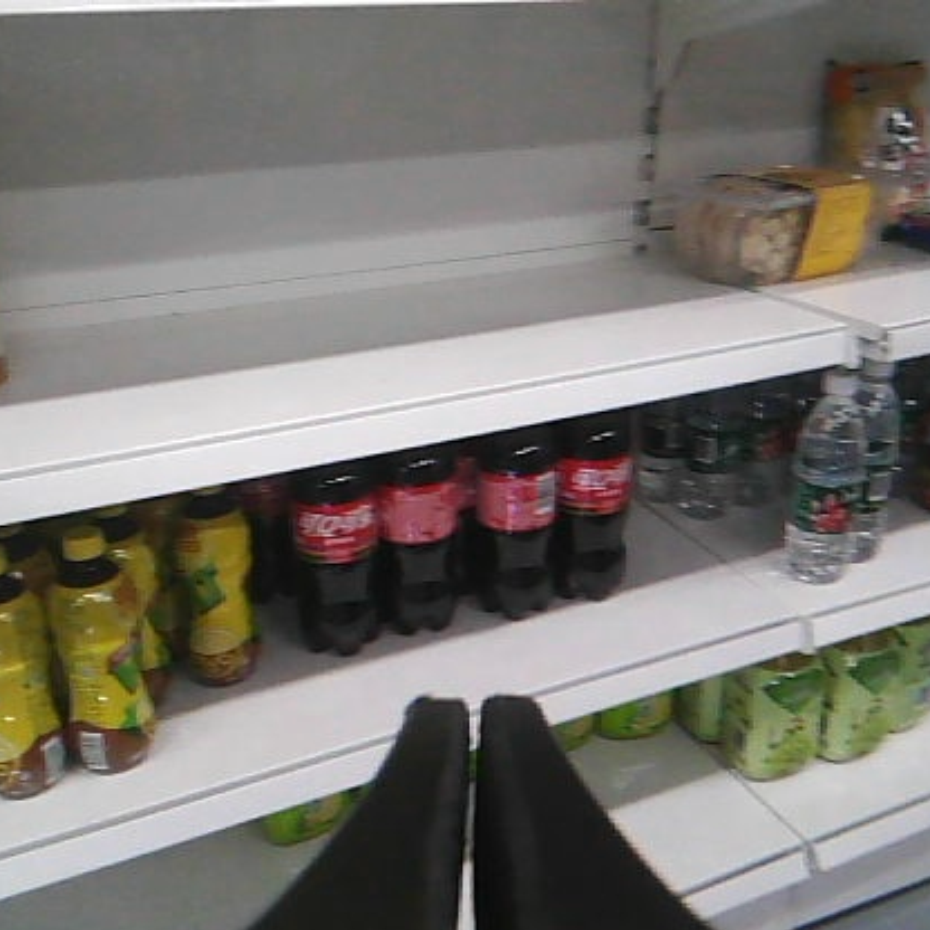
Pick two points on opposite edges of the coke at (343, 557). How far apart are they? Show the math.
True span ≈ 6.6 cm
Opposite edges: (299, 558), (372, 557)
Apparent span = sqrt((372 - 299)^2 + (558 - 557)^2) = 73 px
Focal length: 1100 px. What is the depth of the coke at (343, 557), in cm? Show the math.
Distance from the camera = focal length * true span / apparent span = 1100 * 6.6 / 73 = 99.5 cm
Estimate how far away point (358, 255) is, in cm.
110.3
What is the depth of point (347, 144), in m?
1.063
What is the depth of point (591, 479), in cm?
105.7
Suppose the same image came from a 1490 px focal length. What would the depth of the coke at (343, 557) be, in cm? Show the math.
Distance from the camera = focal length * true span / apparent span = 1490 * 6.6 / 73 = 134.7 cm
